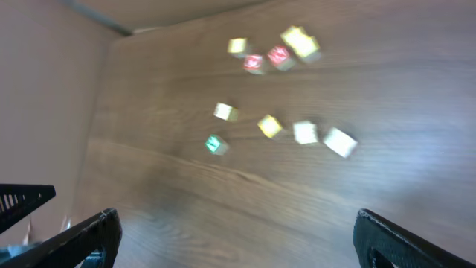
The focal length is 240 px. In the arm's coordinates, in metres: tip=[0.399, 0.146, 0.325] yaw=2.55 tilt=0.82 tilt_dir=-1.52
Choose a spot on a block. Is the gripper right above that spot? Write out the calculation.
Block: pixel (341, 144)
Where the gripper would land: (354, 192)
Error right in the picture ≈ -0.008 m
Error up in the picture ≈ 0.072 m
Picture right, in the arm's axes = (cos(yaw), sin(yaw)) = (cos(2.55), sin(2.55)) = (-0.830, 0.558)
Picture up, in the arm's axes = (-sin(yaw), cos(yaw)) = (-0.558, -0.830)
Move = error right × picture right + error up × picture up = -0.008 × (-0.830, 0.558) + 0.072 × (-0.558, -0.830) = (-0.034, -0.064) m
New position = tip + move = (0.399, 0.146) + (-0.034, -0.064) = (0.365, 0.082) m
Distance to move = √((-0.034)² + (-0.064)²) = 0.072 m
Lined up (within 0.02 m)? 0.072 ≥ 0.02, so no
